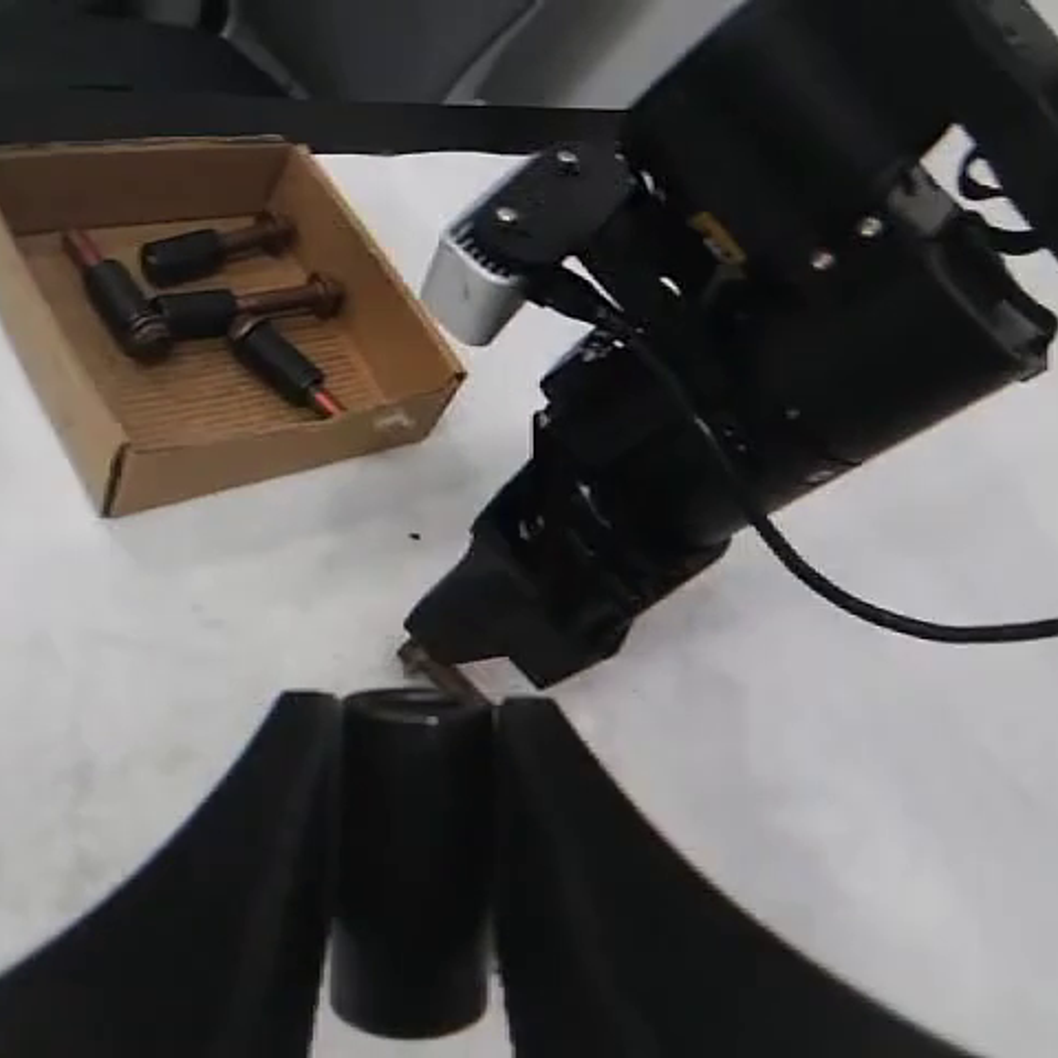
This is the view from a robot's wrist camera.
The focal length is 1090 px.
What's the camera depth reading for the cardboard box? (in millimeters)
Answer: The cardboard box sits about 468 millimeters away.
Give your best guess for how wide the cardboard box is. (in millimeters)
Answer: Around 157 millimeters across.
